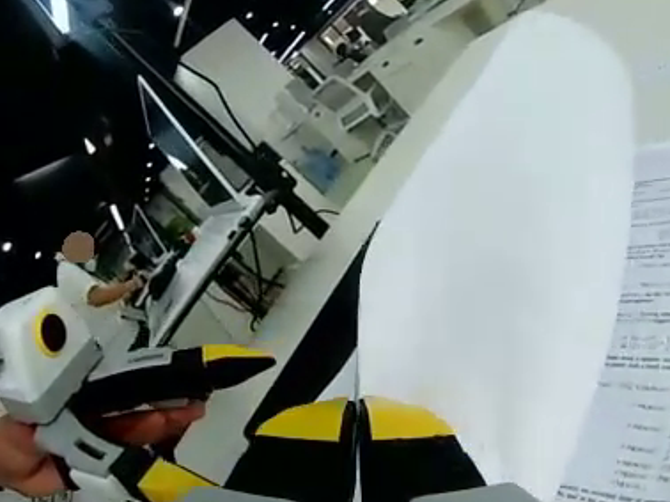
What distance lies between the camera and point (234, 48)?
163.08 inches

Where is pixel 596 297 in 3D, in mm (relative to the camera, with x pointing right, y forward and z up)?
(140, 165, -26)

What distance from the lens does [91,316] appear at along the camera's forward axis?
1829 millimetres

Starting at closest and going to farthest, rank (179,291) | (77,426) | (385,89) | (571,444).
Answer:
(571,444) < (77,426) < (179,291) < (385,89)

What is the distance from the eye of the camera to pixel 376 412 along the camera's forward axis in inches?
3.91

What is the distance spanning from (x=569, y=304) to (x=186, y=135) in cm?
45.9

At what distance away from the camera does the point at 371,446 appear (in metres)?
0.085

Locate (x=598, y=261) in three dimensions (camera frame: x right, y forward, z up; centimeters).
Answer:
(15.1, 17.7, -0.7)

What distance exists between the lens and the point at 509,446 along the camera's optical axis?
14.7 centimetres

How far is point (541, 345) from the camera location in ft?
0.555

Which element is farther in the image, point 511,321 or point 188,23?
point 188,23

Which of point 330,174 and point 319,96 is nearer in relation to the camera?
point 319,96

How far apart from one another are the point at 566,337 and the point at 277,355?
346mm

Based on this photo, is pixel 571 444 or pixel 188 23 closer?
pixel 571 444

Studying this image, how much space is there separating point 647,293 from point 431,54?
255.0 cm

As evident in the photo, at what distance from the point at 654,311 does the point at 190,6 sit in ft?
15.032

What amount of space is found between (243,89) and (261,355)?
448.3cm

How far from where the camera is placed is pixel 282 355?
1.416ft

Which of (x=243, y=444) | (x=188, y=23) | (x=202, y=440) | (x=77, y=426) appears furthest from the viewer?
(x=188, y=23)

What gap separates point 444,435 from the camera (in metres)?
0.086

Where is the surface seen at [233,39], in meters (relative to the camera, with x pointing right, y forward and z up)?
(-1.339, 4.151, 2.704)

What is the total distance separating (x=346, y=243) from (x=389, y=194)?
0.097 meters

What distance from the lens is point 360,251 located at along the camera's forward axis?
47.5 centimetres
